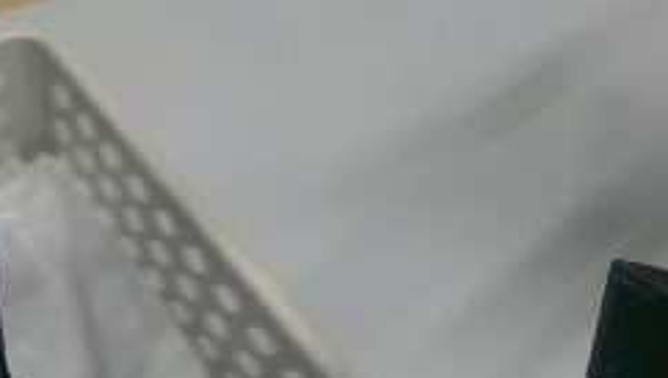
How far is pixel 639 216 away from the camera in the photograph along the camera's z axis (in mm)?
340

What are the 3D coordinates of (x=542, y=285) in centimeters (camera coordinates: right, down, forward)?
(9.6, 4.6, 29.4)

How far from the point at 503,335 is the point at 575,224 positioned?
8.2 centimetres

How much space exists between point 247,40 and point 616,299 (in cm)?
29.7

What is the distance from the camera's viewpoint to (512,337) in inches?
10.75

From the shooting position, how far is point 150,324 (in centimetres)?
18.7

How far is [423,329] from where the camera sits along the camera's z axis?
263mm

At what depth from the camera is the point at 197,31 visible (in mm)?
345

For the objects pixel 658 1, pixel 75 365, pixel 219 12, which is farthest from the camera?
pixel 658 1

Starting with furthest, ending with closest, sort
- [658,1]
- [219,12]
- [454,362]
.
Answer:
1. [658,1]
2. [219,12]
3. [454,362]

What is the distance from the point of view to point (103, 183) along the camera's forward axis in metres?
0.191

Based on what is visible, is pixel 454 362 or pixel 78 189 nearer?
pixel 78 189

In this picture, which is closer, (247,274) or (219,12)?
(247,274)

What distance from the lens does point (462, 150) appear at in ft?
1.116

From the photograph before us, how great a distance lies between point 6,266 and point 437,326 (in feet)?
0.582

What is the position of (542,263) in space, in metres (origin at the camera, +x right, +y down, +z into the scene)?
(0.098, 0.036, 0.302)

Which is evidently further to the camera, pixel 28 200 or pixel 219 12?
pixel 219 12

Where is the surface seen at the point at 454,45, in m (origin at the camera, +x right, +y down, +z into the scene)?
(0.073, -0.089, 0.402)

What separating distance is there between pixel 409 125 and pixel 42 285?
21.4cm

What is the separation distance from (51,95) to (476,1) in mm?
326

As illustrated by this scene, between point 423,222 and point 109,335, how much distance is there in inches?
6.54

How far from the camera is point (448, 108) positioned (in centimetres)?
36.0

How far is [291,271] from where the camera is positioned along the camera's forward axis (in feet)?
0.862
